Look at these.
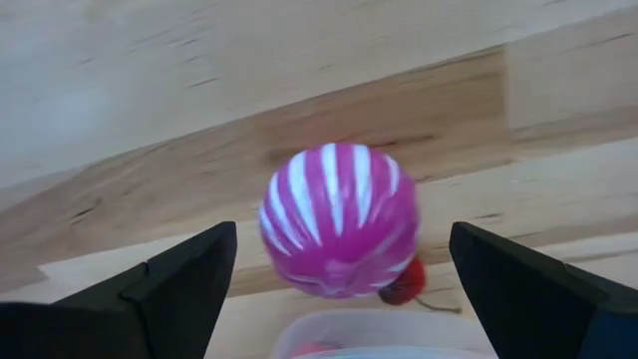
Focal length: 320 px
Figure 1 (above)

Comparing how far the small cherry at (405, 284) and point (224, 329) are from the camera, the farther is point (224, 329).
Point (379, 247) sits 4 inches from the camera.
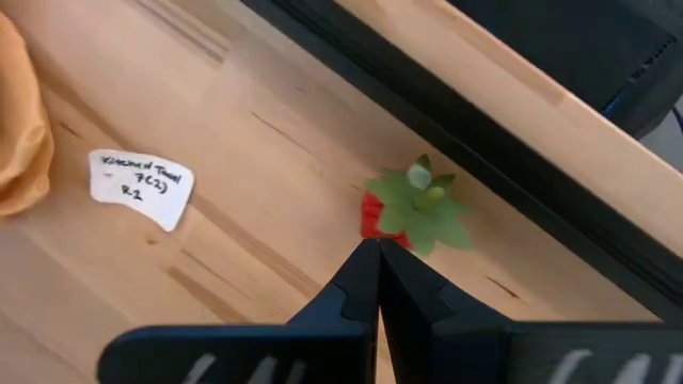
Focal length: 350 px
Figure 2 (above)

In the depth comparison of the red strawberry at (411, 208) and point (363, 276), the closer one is point (363, 276).
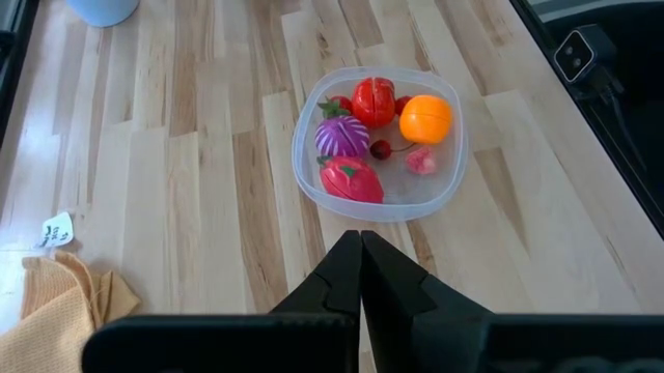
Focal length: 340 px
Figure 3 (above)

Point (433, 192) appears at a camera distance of 14 inches.
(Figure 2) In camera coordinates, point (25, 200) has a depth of 7 inches.
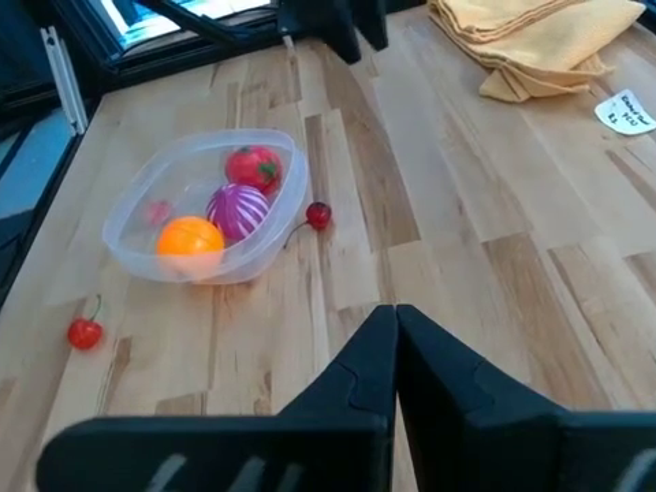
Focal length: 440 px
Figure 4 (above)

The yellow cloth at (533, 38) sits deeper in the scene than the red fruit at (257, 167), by 3 inches.
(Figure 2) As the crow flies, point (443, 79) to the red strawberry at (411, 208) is 2 inches.
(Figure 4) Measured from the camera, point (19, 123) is 28 inches away.
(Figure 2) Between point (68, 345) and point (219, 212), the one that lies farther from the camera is point (68, 345).
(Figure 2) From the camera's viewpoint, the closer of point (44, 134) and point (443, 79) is point (443, 79).
